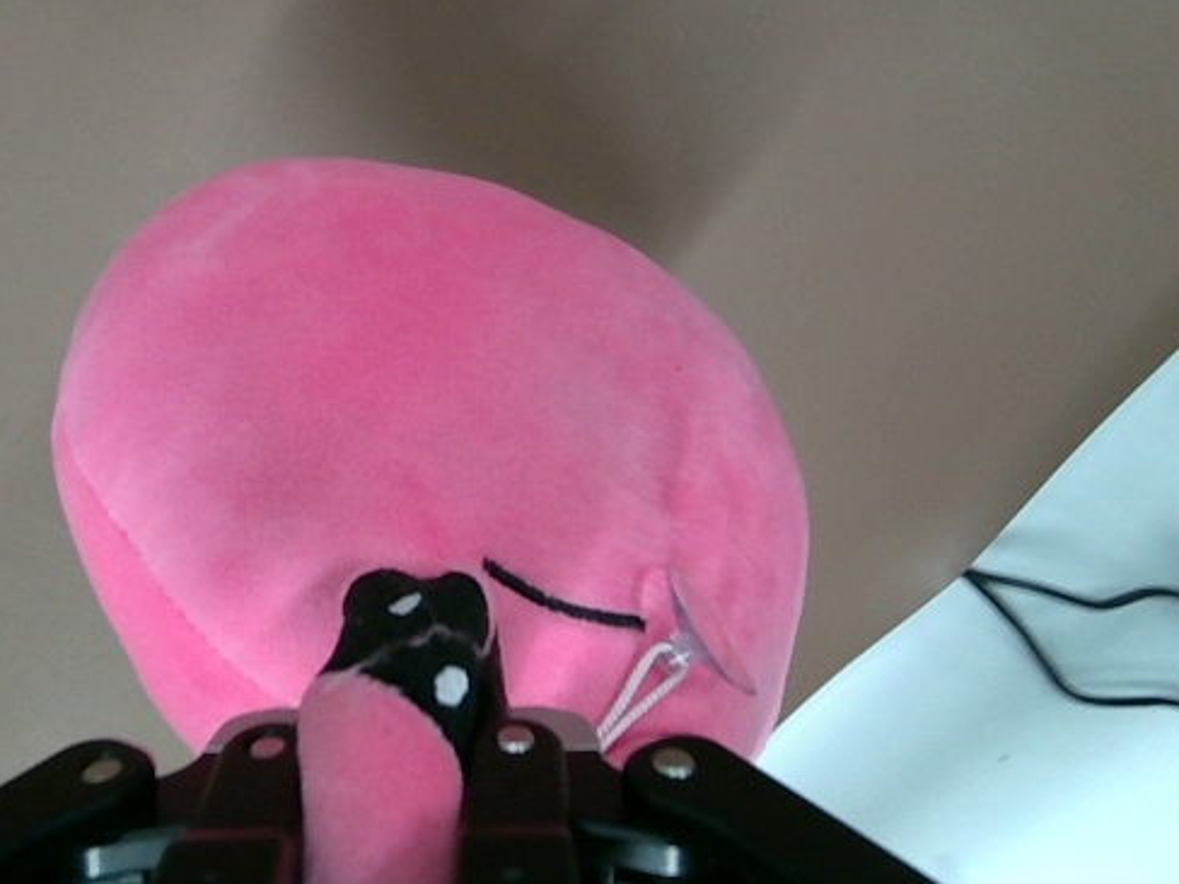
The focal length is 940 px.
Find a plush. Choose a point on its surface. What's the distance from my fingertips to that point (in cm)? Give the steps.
Where the fingertips would meet: pixel (420, 670), depth ≈ 16.4 cm
Plush: pixel (356, 380), depth ≈ 20.1 cm
Forward = object depth − fingertip depth = 20.1 − 16.4 = 3.7 cm
Right of the fingertips ≈ -1.6 cm
Down from the fingertips ≈ -4.9 cm
Distance = √(forward² + right² + down²) = √(3.7² + (-1.6)² + (-4.9)²) = 6.3 cm
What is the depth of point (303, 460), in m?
0.19
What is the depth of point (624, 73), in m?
0.42
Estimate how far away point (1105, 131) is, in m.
0.43
